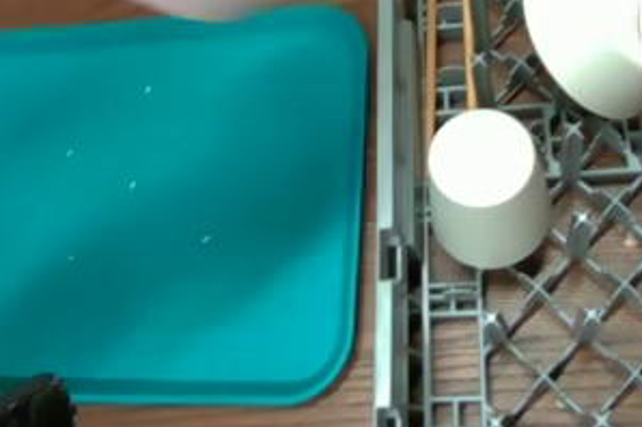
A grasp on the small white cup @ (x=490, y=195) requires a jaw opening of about six centimetres.
